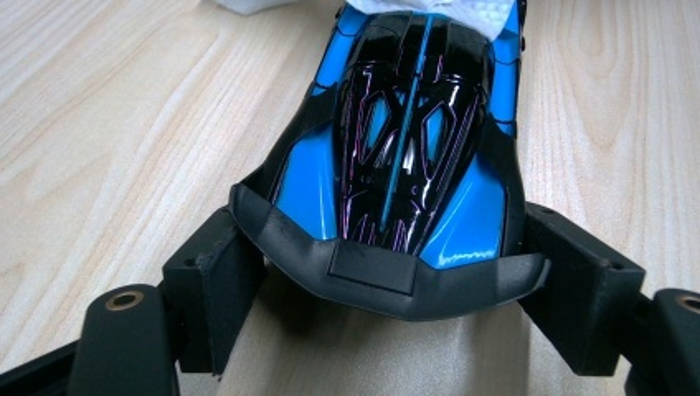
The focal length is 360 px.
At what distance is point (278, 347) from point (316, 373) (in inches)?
0.48

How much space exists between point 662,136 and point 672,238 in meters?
0.043

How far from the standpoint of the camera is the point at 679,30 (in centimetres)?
15.9

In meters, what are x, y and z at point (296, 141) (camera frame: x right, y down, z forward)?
(-0.012, -0.013, 0.081)

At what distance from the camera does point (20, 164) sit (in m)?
0.123

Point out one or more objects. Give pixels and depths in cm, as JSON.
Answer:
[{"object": "car", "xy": [403, 141], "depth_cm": 8.0}]

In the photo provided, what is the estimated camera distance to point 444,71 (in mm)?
84

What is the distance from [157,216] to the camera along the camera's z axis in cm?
11.3

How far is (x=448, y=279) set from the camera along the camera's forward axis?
0.221ft

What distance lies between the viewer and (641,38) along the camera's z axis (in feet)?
0.513

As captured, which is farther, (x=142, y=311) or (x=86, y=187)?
(x=86, y=187)

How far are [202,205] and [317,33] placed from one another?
92mm

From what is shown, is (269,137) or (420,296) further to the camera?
(269,137)

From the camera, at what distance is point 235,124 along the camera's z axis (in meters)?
0.132

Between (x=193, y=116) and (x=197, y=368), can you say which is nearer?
(x=197, y=368)

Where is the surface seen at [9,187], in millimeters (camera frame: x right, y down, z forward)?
(-114, -4, 119)

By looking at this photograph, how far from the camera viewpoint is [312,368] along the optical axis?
0.301 feet

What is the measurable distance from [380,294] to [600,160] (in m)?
0.107
